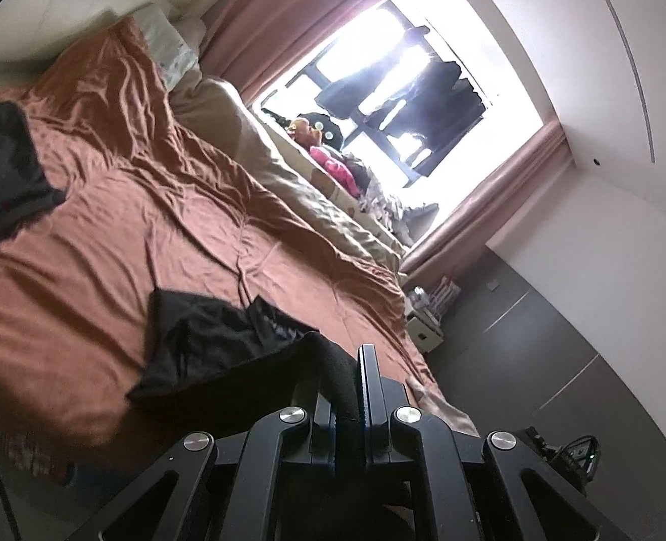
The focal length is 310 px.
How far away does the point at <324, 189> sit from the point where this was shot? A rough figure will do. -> approx. 1.9 m
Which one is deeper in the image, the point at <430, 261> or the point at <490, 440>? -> the point at <430, 261>
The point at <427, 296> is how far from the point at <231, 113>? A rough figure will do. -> approx. 1.6 m
